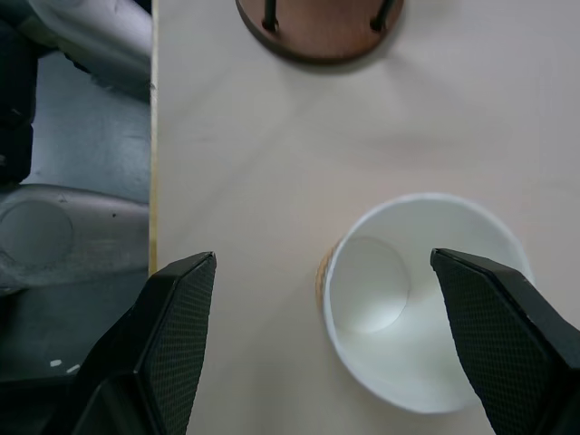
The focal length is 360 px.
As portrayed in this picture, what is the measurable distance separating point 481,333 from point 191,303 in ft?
0.214

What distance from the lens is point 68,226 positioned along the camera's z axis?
1.034ft

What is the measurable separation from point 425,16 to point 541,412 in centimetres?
24.0

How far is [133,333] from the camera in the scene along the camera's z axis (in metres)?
0.063

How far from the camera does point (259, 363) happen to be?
0.640ft

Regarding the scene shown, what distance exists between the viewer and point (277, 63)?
216mm

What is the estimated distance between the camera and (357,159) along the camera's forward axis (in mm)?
216

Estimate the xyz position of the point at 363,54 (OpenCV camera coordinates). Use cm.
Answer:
(4.8, -10.1, 21.9)

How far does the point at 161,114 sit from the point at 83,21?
221 mm

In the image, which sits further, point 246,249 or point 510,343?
point 246,249

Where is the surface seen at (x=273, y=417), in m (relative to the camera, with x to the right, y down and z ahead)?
(-0.007, 0.107, 0.191)

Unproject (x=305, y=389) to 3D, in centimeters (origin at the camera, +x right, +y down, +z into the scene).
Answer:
(1.1, 9.4, 19.5)

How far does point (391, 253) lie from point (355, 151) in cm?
6.4

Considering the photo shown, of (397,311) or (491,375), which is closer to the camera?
(491,375)

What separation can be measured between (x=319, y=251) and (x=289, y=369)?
67mm

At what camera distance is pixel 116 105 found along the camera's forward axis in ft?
3.252

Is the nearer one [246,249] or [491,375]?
[491,375]

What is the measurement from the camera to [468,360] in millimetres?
83

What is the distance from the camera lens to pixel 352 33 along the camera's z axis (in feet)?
0.702

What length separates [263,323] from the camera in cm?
19.9

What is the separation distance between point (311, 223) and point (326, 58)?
0.099m
